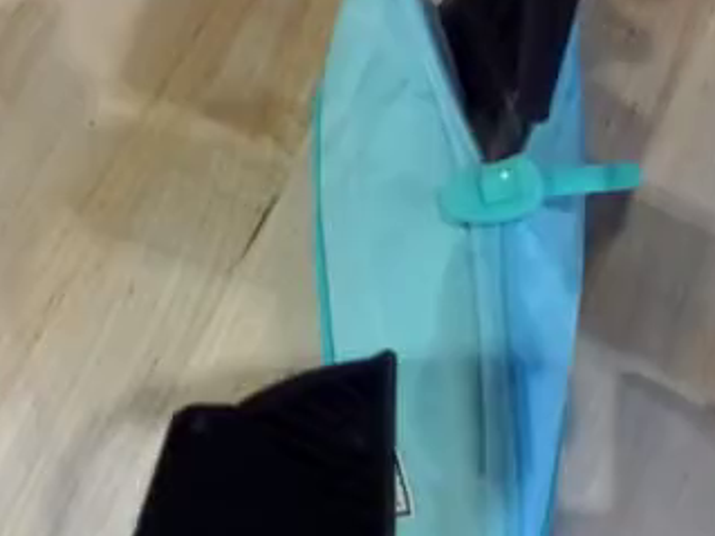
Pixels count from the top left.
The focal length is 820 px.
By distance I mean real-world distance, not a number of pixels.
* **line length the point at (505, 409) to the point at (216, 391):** 131 millimetres
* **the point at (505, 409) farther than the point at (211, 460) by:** 86 millimetres
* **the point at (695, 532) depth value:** 307 millimetres
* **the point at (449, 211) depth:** 246 millimetres
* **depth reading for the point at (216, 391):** 321 millimetres
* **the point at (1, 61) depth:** 359 millimetres
